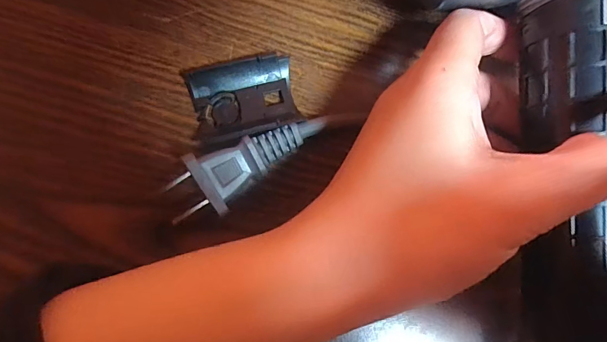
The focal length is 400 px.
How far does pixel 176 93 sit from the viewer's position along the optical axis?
0.166 m

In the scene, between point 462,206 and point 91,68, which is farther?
point 91,68

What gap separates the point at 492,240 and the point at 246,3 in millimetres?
135

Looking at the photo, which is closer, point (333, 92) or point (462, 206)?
point (462, 206)

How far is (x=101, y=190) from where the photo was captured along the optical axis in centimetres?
15.8

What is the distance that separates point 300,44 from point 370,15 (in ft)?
0.113

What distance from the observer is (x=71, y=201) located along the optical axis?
15.8 cm

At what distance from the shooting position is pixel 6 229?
152 mm

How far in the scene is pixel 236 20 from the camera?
0.172m

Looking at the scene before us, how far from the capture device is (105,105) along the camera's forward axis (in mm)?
163

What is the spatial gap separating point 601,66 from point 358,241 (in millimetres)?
99

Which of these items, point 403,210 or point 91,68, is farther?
point 91,68

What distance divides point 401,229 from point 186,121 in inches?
4.00

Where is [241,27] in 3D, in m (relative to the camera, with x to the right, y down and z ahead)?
(-0.027, -0.062, 0.172)

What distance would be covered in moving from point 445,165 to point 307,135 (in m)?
0.064

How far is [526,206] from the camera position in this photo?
0.104 metres

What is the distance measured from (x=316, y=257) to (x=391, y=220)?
23 mm

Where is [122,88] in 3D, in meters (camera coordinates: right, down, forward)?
(-0.075, -0.034, 0.164)

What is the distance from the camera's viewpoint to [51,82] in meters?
0.162

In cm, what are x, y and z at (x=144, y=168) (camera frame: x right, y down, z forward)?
(-6.5, -0.1, 16.3)

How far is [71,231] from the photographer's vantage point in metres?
0.157
